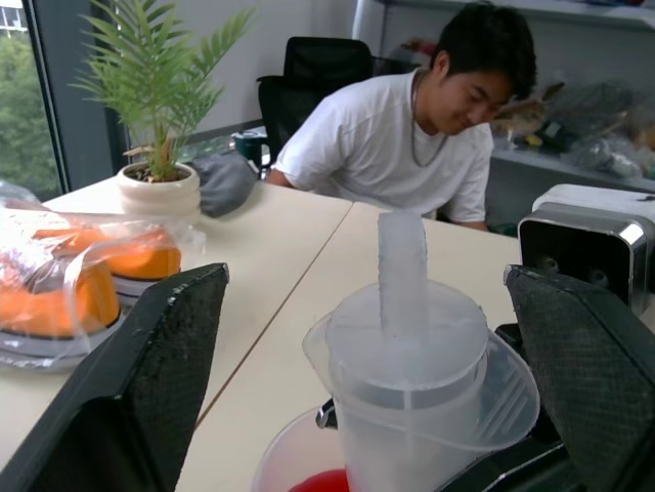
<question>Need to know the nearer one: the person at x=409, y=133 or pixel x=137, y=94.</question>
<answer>pixel x=137, y=94</answer>
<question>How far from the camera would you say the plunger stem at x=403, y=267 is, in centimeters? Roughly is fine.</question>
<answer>~10cm</answer>
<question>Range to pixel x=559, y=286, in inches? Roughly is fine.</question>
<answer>~3in</answer>
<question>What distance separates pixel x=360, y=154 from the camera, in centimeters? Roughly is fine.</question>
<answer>~96cm</answer>
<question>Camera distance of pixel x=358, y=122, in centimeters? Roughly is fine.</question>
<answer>~92cm</answer>
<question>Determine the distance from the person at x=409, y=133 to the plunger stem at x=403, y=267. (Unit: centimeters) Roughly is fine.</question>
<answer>~93cm</answer>
